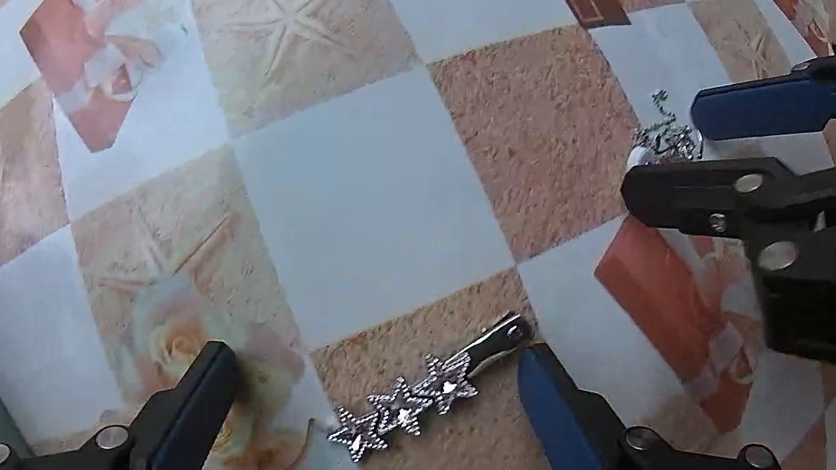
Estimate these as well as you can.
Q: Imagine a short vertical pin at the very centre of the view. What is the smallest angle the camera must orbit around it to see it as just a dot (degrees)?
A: 9°
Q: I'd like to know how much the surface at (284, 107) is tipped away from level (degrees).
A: 0°
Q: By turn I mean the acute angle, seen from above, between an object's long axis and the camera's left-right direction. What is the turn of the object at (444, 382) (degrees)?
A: 33°
